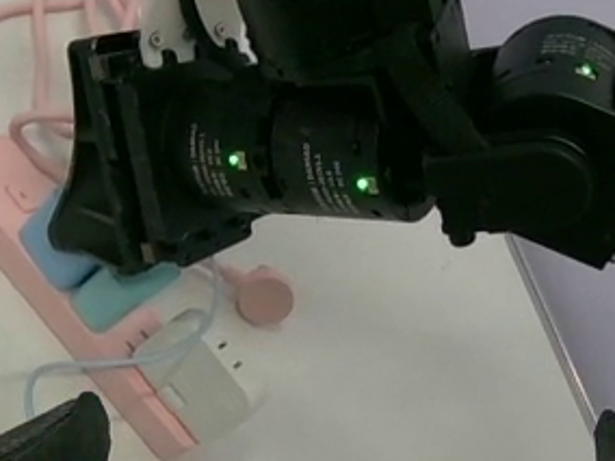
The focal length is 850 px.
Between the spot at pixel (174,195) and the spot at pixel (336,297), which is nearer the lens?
Between the spot at pixel (336,297) and the spot at pixel (174,195), the one that comes first in depth is the spot at pixel (174,195).
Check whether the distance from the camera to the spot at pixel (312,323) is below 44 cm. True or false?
False.
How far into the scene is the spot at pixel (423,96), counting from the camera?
The spot at pixel (423,96) lies at roughly 28.3 cm from the camera.
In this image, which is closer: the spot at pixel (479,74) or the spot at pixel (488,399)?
Of the spot at pixel (479,74) and the spot at pixel (488,399), nearest the camera position is the spot at pixel (479,74).
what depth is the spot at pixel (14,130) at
In this image, the depth of the spot at pixel (14,130) is roughly 50.7 cm.
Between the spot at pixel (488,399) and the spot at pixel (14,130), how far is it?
The actual distance between the spot at pixel (14,130) and the spot at pixel (488,399) is close to 42.9 cm.
